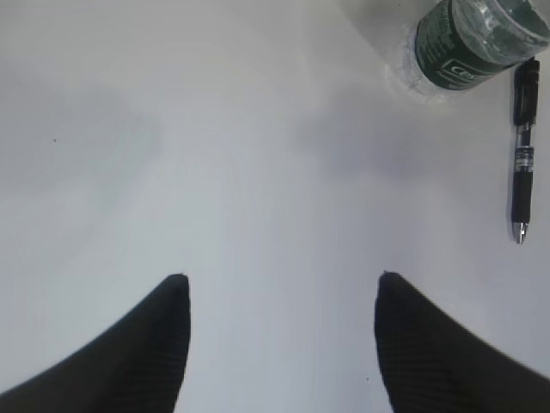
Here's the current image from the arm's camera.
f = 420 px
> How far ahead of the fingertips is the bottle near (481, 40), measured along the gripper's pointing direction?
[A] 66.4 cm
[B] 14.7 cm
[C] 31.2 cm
[B] 14.7 cm
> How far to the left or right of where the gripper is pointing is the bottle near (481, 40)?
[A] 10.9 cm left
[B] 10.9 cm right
[B] 10.9 cm right
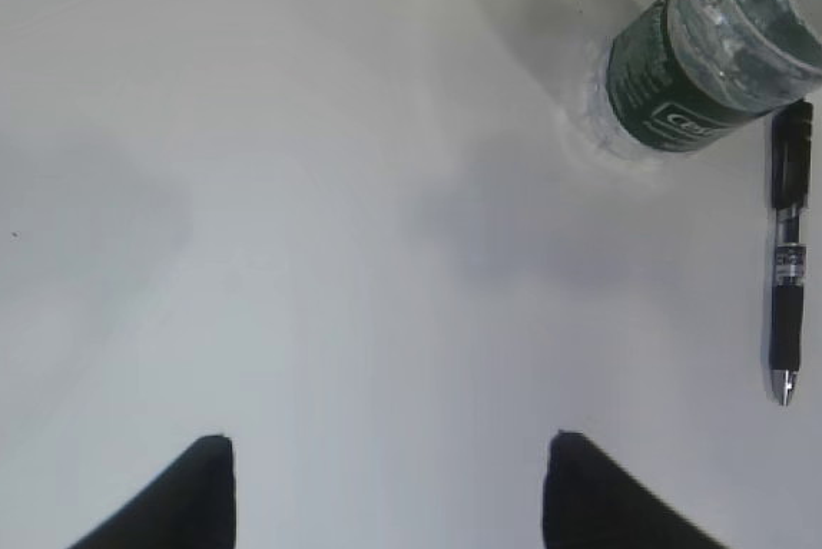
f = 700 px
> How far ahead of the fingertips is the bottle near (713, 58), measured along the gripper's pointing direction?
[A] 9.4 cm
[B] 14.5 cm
[B] 14.5 cm
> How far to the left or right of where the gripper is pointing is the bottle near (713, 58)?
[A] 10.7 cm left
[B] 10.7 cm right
[B] 10.7 cm right
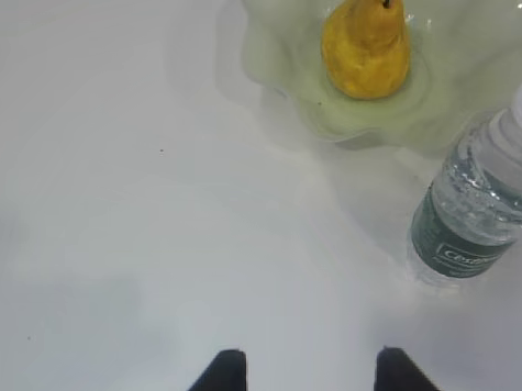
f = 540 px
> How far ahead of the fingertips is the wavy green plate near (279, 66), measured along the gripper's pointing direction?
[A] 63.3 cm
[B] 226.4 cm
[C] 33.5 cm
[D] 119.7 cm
[C] 33.5 cm
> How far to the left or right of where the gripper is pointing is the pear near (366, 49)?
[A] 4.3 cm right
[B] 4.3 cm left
[A] 4.3 cm right
